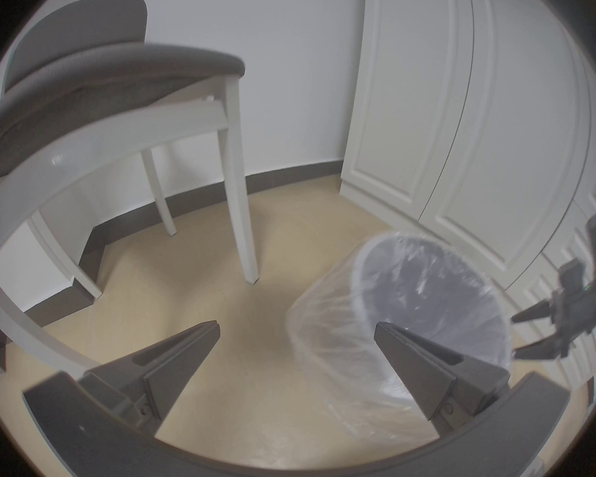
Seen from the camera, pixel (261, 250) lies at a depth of 51 centimeters.
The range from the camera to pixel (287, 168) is 81 centimeters.
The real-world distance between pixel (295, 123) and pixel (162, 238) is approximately 72 centimeters.
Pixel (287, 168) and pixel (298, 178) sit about 9 centimeters from each other.
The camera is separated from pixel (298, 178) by 88 centimeters.
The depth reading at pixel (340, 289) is 17 centimeters.
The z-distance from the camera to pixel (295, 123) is 68 centimeters.
